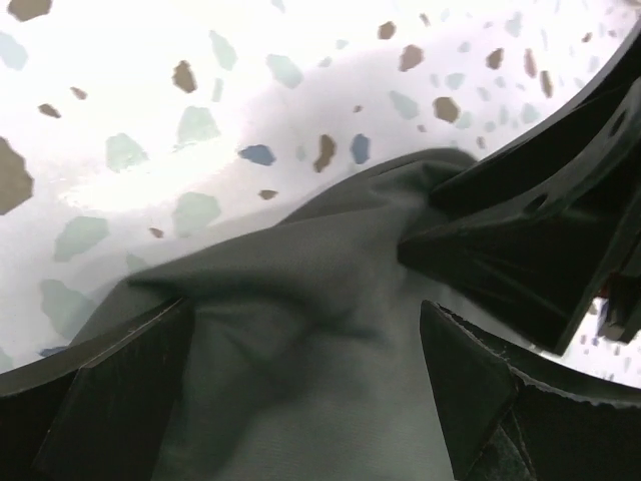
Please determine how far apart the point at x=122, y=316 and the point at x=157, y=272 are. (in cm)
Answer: 2.0 cm
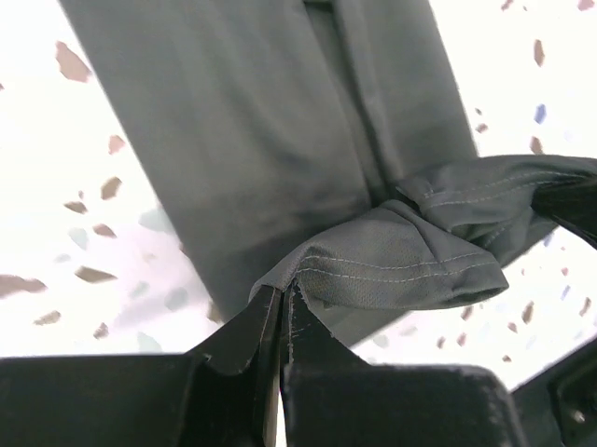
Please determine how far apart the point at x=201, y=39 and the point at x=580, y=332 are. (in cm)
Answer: 40.0 cm
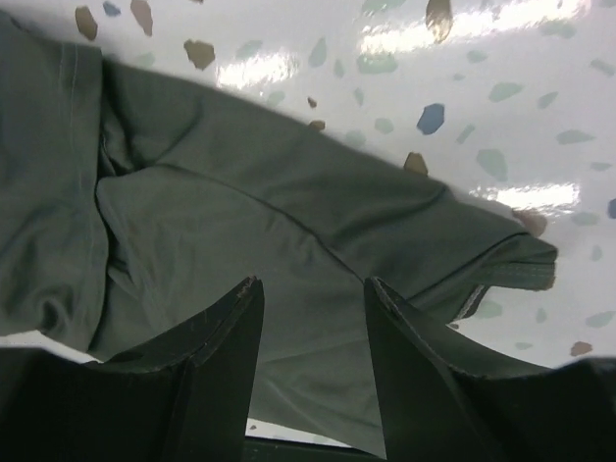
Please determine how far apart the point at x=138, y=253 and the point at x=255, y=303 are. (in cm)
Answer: 15.0 cm
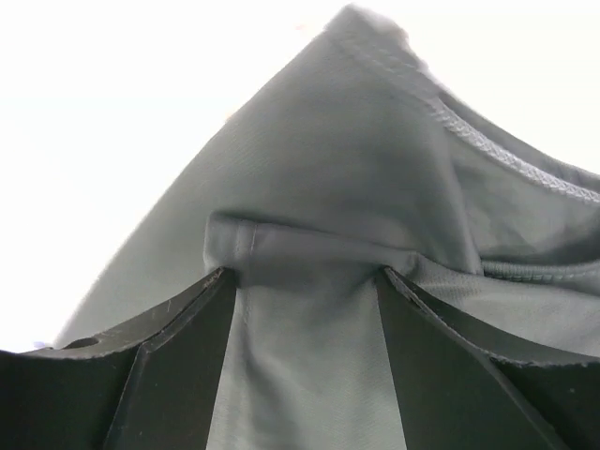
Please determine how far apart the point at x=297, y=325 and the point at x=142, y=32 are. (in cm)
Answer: 12.4 cm
